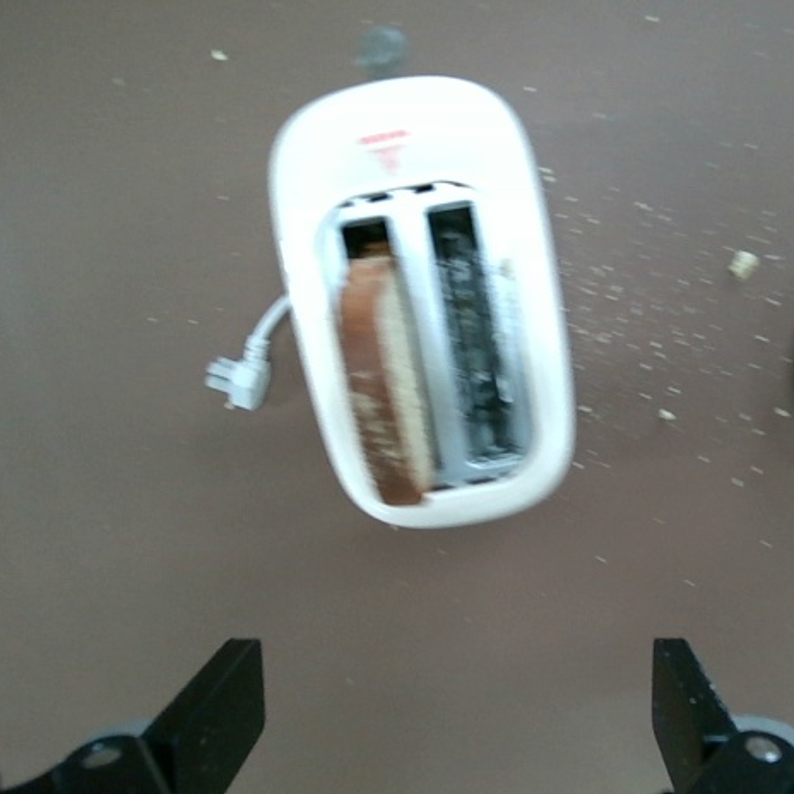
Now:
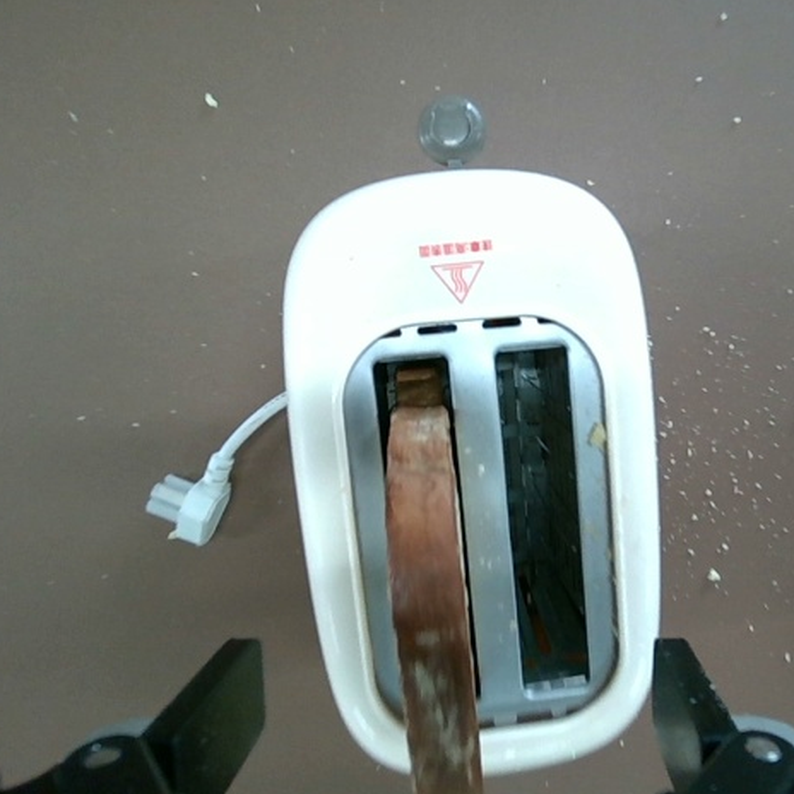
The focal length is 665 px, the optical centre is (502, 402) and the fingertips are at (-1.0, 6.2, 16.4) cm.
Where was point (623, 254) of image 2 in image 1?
[508, 127]
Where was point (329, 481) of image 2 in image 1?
[314, 314]
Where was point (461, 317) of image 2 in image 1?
[391, 187]
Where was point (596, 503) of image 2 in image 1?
[510, 319]
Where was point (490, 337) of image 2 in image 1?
[419, 202]
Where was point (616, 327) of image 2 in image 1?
[507, 184]
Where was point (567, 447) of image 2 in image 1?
[487, 281]
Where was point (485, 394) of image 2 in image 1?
[419, 243]
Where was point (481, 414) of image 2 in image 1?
[418, 259]
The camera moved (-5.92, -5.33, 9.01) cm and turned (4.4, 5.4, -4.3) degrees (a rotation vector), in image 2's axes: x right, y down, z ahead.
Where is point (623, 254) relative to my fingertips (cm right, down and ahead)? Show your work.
Match in image 1: (508, 127)
Lens distortion: small
With the camera's turn undone = (508, 127) rotated by (-4.4, -5.4, 4.3) degrees = (464, 183)
Disparity in x = 464 - 623 = -159 px
Pixels from centre = 464 - 502 = -38 px
Depth = (focal length * move right - pixels from centre * move ahead) / disparity = (665 * (-5.92) - (-38) * 9.01) / (-159) = (-3936.8 - (-342.38)) / (-159) = -3594.42 / (-159) = 22.6 cm
Right of the camera = (x - centre x) * depth / focal length = (623 - 502) * 22.6 / 665 = 4.1 cm
Down from the camera = (y - centre y) * depth / focal length = (254 - 402) * 22.6 / 665 = -5.0 cm
From the fingertips = (right, down, depth) - fingertips = (4.1, -5.0, 22.6) - (-1.0, 6.2, 16.4) = (5.1, -11.2, 6.2) cm
Would closing now pinch that exact spot? no
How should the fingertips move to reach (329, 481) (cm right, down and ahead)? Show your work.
Match in image 1: (314, 314)
Lens distortion: small
With the camera's turn undone = (314, 314) rotated by (-4.4, -5.4, 4.3) degrees = (252, 347)
Disparity in y = 347 - 481 = -134 px
Pixels from centre = 347 - 402 = -55 px
Depth = (focal length * move down - pixels from centre * move ahead) / disparity = (665 * (-5.33) - (-55) * 9.01) / (-134) = (-3544.45 - (-495.55)) / (-134) = -3048.9 / (-134) = 22.8 cm
Right of the camera = (x - centre x) * depth / focal length = (329 - 502) * 22.8 / 665 = -5.9 cm
Down from the camera = (y - centre y) * depth / focal length = (481 - 402) * 22.8 / 665 = 2.7 cm
From the fingertips = (right, down, depth) - fingertips = (-5.9, 2.7, 22.8) - (-1.0, 6.2, 16.4) = (-4.9, -3.5, 6.4) cm
Would closing now pinch that exact spot? no
